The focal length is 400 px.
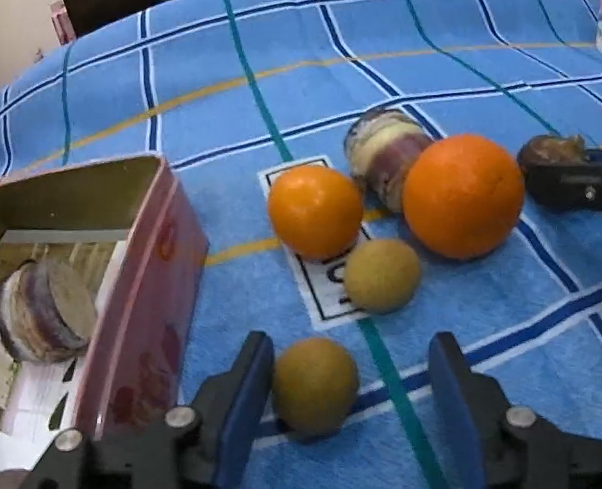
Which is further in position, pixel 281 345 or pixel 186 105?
pixel 186 105

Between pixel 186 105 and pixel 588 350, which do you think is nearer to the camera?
pixel 588 350

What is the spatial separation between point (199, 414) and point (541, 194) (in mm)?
150

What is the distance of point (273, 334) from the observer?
5.51 inches

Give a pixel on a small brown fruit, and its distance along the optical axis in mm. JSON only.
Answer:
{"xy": [314, 386], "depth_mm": 103}

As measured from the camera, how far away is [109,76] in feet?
0.900

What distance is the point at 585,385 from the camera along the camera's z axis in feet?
0.324

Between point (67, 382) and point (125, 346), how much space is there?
0.063 meters

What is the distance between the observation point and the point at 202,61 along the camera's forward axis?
0.915 feet

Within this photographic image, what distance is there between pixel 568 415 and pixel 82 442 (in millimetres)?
136

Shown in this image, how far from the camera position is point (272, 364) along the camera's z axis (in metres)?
0.115

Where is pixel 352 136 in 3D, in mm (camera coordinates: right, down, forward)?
(22, -47, 165)

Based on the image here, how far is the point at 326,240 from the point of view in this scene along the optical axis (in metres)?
0.144

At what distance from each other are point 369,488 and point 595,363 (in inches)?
3.42

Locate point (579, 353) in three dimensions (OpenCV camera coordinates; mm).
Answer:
(95, 38, 106)

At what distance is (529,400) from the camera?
10.3cm

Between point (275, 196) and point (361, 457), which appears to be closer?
point (361, 457)

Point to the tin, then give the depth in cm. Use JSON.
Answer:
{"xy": [40, 190], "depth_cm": 16.5}

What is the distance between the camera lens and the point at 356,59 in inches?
10.73
